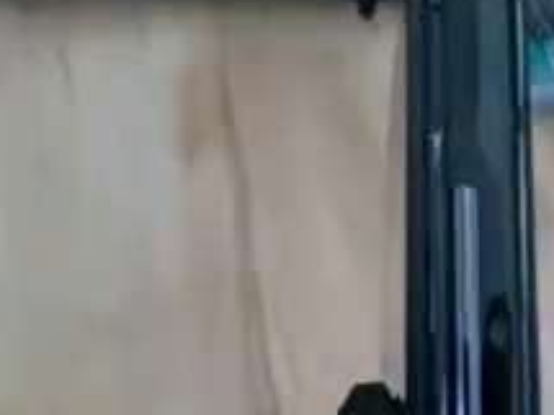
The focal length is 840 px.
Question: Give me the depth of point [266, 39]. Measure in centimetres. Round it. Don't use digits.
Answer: fifty-six centimetres

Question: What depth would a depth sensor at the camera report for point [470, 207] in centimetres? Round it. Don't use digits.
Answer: eight centimetres

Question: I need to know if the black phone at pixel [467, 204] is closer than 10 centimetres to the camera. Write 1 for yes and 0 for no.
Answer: 1

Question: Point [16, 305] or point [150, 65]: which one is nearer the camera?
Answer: point [16, 305]

